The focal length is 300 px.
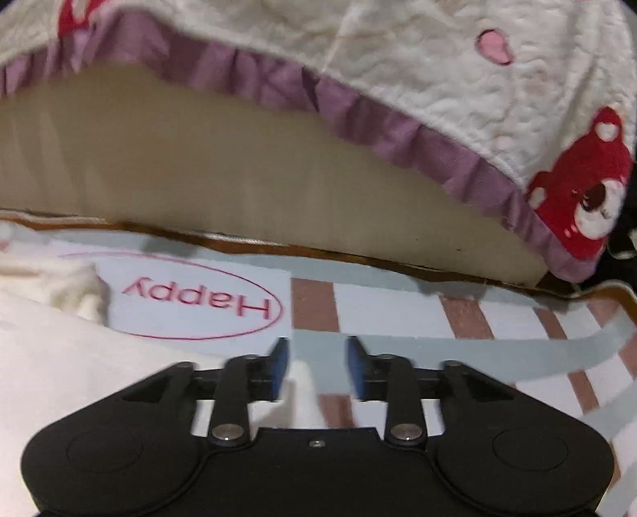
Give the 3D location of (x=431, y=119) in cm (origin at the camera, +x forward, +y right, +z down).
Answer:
(24.2, 10.3, -12.8)

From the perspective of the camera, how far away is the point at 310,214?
1.090 ft

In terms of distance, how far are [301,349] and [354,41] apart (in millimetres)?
271

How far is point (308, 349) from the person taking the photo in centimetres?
24.8

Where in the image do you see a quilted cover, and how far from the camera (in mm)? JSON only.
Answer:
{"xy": [442, 69], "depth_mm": 221}

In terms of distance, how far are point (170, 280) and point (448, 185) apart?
0.29 metres

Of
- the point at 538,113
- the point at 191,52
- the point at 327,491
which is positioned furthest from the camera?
the point at 538,113

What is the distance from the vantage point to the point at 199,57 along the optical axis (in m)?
0.20

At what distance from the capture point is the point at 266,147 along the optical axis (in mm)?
277

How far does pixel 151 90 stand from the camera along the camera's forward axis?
21.9 centimetres

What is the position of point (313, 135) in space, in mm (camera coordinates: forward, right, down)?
(273, -4, -118)

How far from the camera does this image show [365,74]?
0.23 meters

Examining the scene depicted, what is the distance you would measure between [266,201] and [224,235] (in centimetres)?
6.7

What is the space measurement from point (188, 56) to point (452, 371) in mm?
276

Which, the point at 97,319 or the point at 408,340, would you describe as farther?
the point at 408,340

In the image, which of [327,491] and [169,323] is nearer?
[327,491]

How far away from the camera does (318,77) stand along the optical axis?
23.1 cm

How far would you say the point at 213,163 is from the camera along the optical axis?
28.0cm
